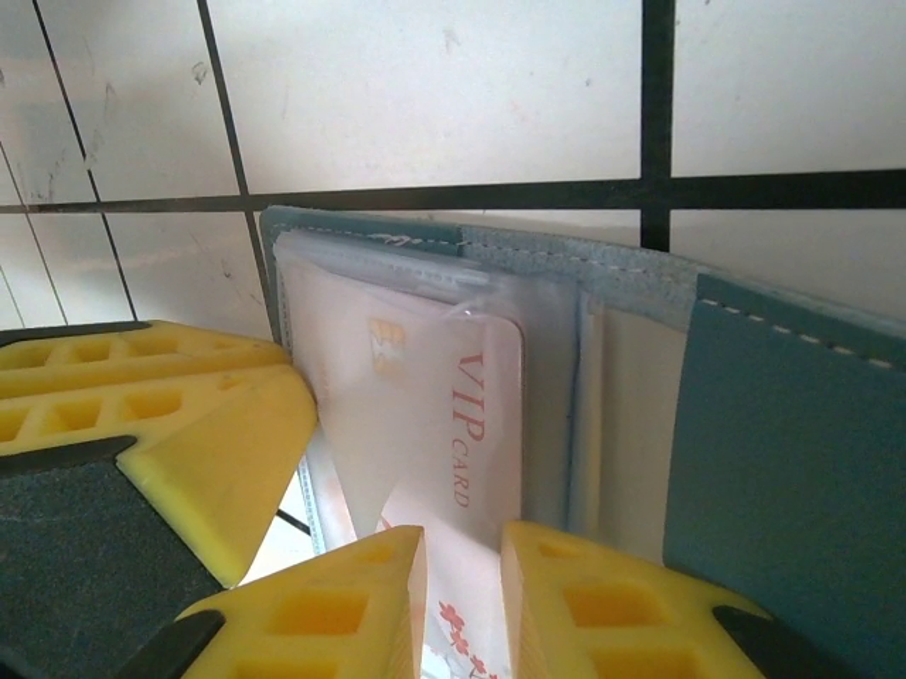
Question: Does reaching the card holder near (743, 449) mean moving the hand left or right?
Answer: Right, judging by the image.

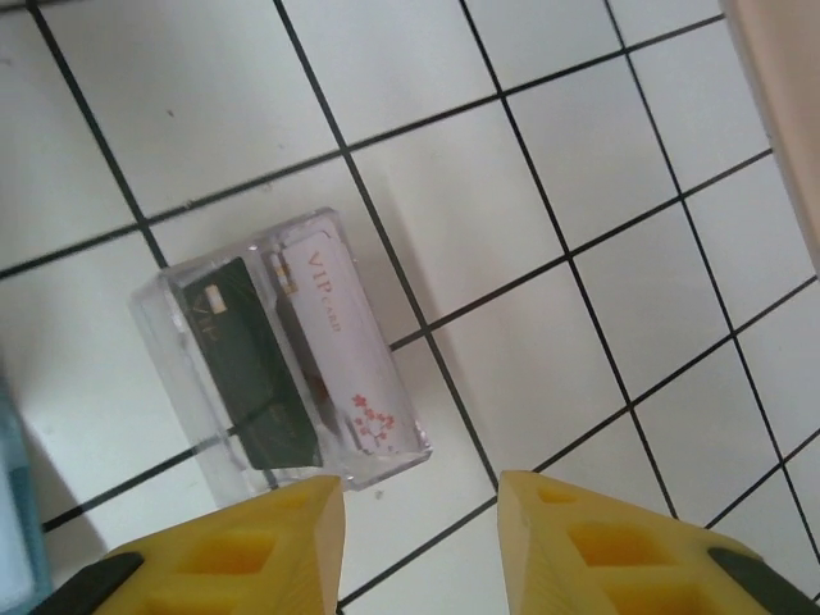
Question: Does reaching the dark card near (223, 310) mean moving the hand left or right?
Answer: Left, judging by the image.

